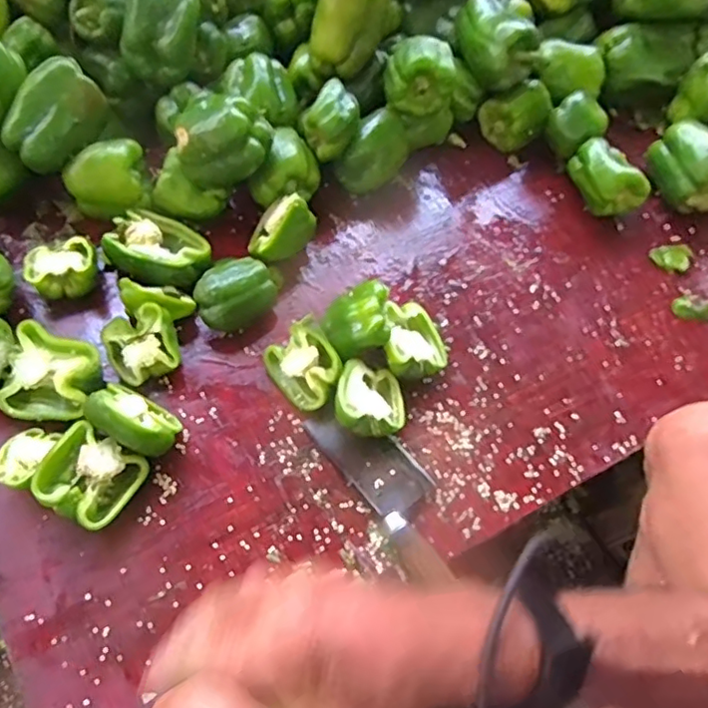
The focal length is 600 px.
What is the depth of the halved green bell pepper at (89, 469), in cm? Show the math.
Edges: (46, 453), (128, 504)
Physical span ≈ 8.6 cm
Span in the image = sqrt((128 - 46)^2 + (504 - 453)^2) = 97 px
Depth = focal length * physical span / span in the image = 600 * 8.6 / 97 = 53.2 cm
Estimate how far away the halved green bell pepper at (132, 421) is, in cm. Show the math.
Edges: (88, 395), (174, 445)
Physical span ≈ 9.3 cm
Span in the image = sqrt((174 - 88)^2 + (445 - 395)^2) = 99 px
Depth = focal length * physical span / span in the image = 600 * 9.3 / 99 = 56.4 cm
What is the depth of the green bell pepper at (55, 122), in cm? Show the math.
Edges: (10, 151), (90, 77)
Physical span ≈ 11.6 cm
Span in the image = sqrt((90 - 10)^2 + (151 - 77)^2) = 109 px
Depth = focal length * physical span / span in the image = 600 * 11.6 / 109 = 63.9 cm
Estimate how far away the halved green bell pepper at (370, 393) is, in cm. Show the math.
Edges: (360, 359), (360, 436)
Physical span ≈ 7.3 cm
Span in the image = 436 - 359 = 77 px
Depth = focal length * physical span / span in the image = 600 * 7.3 / 77 = 56.9 cm
